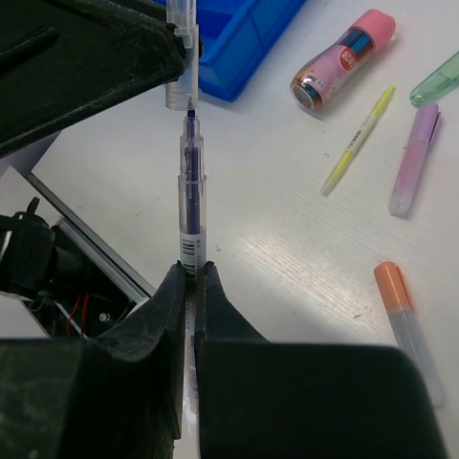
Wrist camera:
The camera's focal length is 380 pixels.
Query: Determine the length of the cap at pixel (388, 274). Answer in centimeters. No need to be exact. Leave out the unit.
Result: 4
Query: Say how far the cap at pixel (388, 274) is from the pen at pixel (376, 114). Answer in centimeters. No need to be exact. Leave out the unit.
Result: 18
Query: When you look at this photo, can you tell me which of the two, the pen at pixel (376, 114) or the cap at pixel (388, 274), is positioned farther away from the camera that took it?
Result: pen
